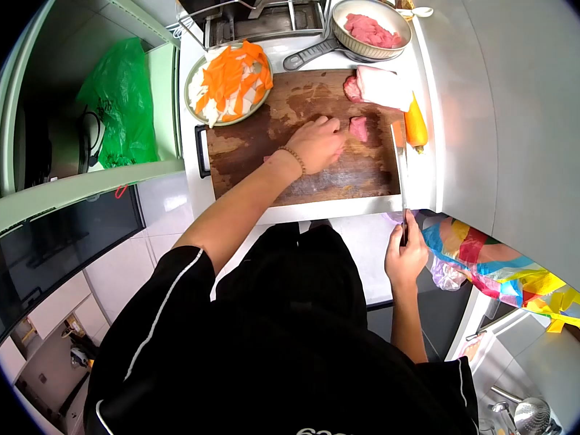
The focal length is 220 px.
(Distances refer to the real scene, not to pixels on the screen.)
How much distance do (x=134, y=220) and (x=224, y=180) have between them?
1.313 metres

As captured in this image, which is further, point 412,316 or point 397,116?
point 397,116

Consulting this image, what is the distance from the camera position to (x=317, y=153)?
0.368 metres

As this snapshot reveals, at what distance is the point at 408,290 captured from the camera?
0.359m

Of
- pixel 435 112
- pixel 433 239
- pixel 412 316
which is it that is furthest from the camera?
pixel 433 239

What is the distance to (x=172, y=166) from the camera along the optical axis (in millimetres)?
531

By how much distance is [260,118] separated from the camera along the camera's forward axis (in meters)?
0.438

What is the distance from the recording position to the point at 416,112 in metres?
0.403

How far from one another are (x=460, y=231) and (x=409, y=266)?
7.69 inches

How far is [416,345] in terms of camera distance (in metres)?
0.330

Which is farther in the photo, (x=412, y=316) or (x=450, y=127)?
(x=450, y=127)

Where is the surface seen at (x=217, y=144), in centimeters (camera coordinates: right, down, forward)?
(-16.0, -16.0, 45.6)

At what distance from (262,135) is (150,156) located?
0.302 m

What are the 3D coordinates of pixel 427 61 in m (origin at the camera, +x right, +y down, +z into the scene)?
(0.318, -0.376, 0.360)

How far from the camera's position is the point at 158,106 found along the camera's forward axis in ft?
1.526

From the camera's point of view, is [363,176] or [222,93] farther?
[363,176]

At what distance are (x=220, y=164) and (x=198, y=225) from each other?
0.221 meters

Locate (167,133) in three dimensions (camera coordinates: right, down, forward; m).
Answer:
(-0.316, -0.214, 0.482)

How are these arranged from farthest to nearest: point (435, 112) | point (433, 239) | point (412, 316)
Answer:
point (433, 239) > point (435, 112) > point (412, 316)

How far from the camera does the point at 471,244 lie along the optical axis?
0.346 metres

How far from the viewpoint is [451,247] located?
1.338ft

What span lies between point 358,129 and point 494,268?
1.276 ft

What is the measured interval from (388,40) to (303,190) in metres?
0.383
